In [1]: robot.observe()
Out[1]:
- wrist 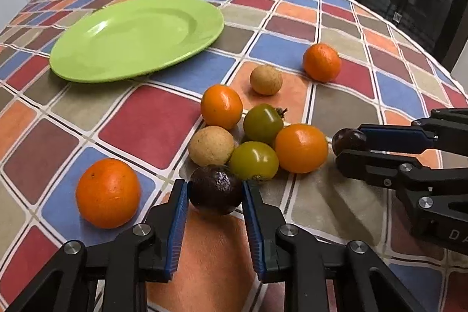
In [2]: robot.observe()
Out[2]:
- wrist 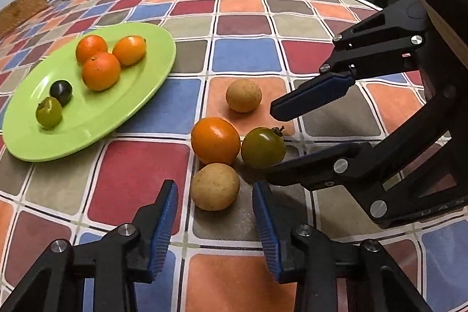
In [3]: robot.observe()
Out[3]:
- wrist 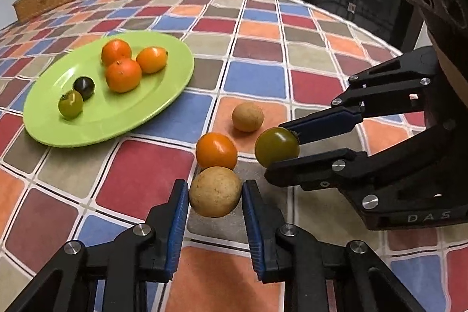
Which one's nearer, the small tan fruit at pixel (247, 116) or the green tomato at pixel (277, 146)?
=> The green tomato
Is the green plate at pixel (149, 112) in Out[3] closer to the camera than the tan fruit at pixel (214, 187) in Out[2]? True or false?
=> False
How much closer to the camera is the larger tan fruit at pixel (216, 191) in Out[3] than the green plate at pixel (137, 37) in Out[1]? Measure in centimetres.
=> 14.7 cm
